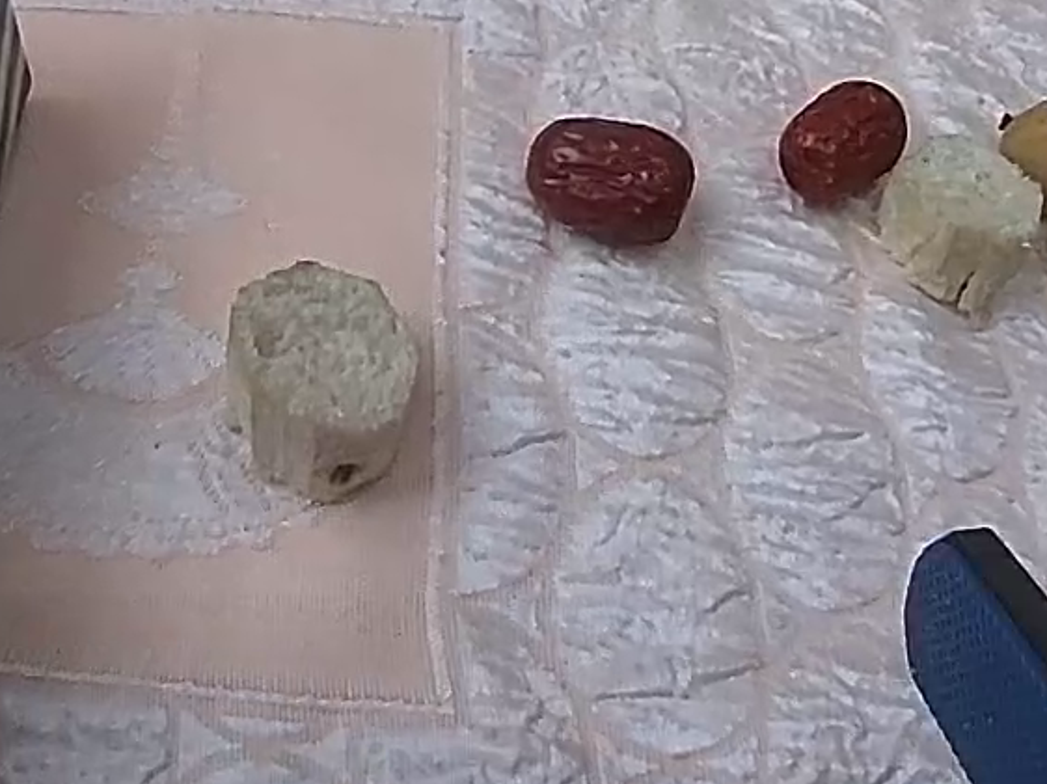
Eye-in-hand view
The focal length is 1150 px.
In a 1x2 grid whose cells are indexed by increasing x, which cell contains the pale cut chunk, column 1 or column 0?
column 0

To put the pale cut chunk at the image centre by sliding the object itself, should it move left or right?
right

